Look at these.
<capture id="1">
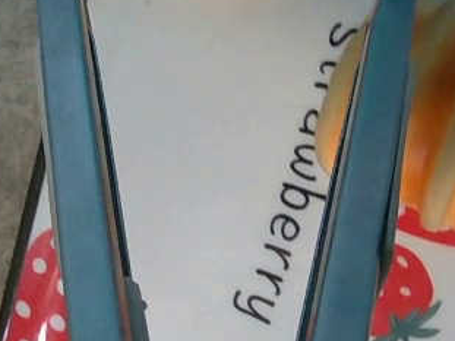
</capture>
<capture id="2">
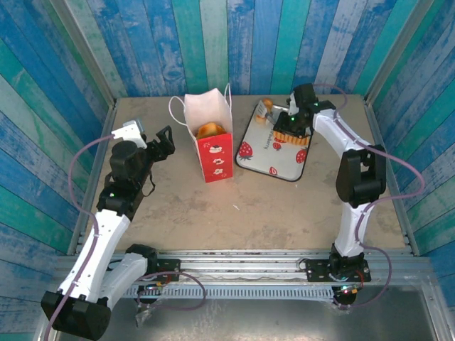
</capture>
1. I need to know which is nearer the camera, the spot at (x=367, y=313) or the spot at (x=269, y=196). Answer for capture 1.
the spot at (x=367, y=313)
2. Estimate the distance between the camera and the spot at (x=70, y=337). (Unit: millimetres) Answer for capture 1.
77 millimeters
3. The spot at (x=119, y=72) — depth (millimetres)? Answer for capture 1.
231 millimeters
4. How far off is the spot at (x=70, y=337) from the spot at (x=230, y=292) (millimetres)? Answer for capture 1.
138 millimeters
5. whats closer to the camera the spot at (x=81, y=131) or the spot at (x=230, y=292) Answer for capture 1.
the spot at (x=81, y=131)
